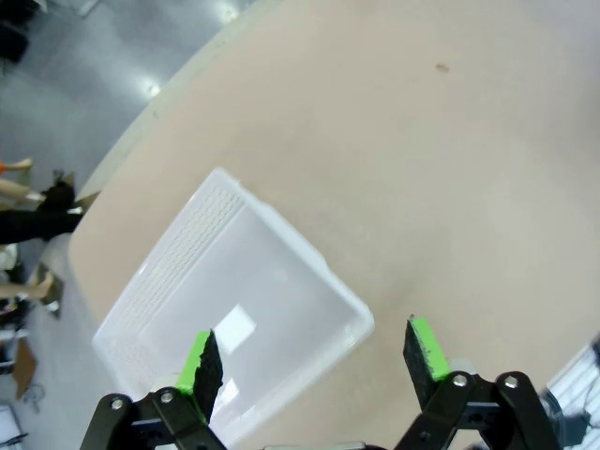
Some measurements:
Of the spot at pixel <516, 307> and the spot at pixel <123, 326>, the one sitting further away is the spot at pixel <123, 326>.
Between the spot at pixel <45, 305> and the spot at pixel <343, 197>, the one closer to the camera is the spot at pixel <343, 197>.
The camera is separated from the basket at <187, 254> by 39.3 cm.
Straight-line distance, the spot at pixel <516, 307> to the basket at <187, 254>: 37.6 cm.
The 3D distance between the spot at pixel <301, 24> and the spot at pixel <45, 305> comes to 213.8 cm.
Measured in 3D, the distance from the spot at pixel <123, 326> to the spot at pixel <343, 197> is 32.7 cm.
